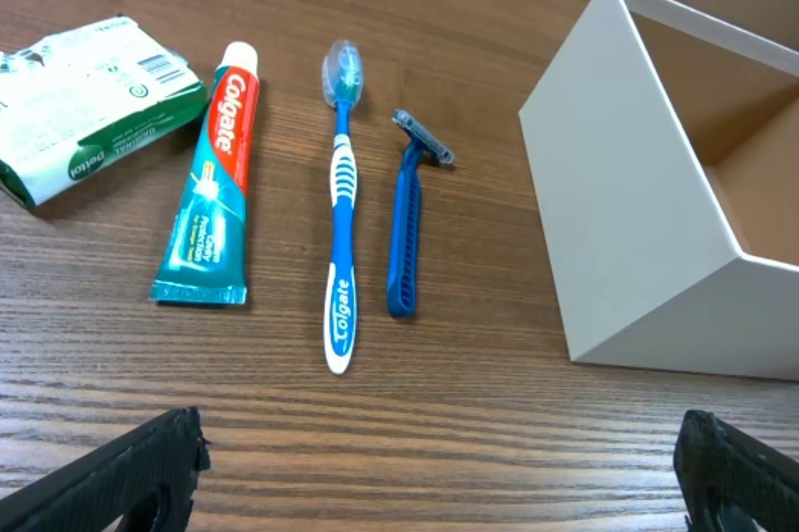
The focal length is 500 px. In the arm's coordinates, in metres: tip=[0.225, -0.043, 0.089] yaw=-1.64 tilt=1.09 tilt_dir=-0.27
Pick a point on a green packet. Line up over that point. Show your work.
Green packet: pixel (63, 104)
Where the gripper would land: (336, 505)
Offset right in the image ~ -0.127 m
Offset up in the image ~ 0.131 m
Image right, in the arm's axes = (cos(yaw), sin(yaw)) = (cos(-1.64), sin(-1.64)) = (-0.069, -0.998)
Image up, in the arm's axes = (-sin(yaw), cos(yaw)) = (0.998, -0.069)
Move = offset right * image right + offset up * image up = -0.127 * (-0.069, -0.998) + 0.131 * (0.998, -0.069) = (0.140, 0.118) m
Goal = tip + move = (0.225, -0.043) + (0.140, 0.118) = (0.365, 0.075) m
Distance to move = sqrt(0.140**2 + 0.118**2) = 0.183 m
Already lined up (within 0.02 m)? 0.183 >= 0.02, so no
